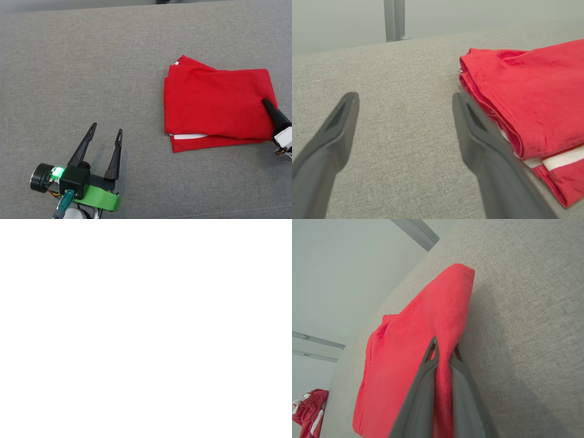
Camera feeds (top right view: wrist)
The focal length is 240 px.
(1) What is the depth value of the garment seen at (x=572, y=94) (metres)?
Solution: About 0.264 metres from the camera.
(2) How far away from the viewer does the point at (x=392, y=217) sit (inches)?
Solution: About 6.9 inches.
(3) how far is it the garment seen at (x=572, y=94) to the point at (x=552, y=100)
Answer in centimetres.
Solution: Somewhere around 2.2 centimetres.
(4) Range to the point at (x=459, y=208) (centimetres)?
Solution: 18.8 centimetres, roughly.
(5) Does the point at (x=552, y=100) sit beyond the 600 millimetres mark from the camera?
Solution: no
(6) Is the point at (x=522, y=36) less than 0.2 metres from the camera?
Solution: no
